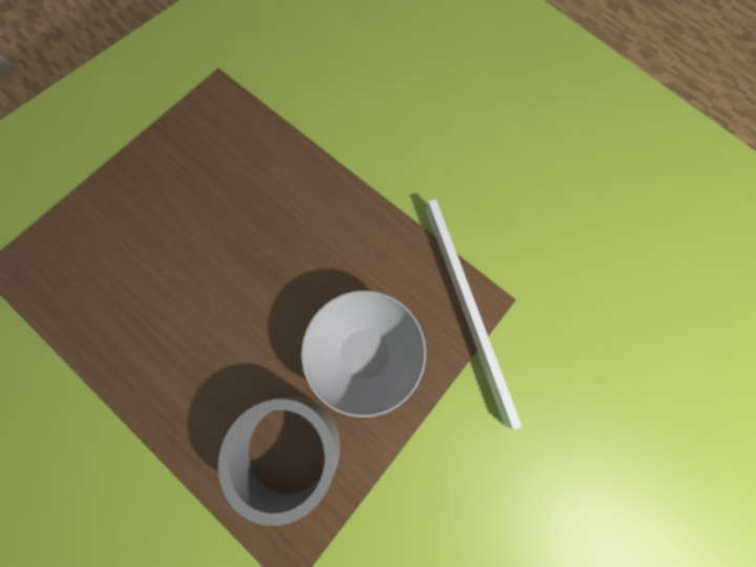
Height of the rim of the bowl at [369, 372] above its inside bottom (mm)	42 mm
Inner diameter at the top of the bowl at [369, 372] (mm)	105 mm
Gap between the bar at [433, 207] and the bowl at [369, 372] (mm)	59 mm
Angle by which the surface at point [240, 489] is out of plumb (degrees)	1 deg
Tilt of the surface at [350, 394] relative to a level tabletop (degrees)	49 deg
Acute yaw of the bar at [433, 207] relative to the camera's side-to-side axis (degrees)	73 deg
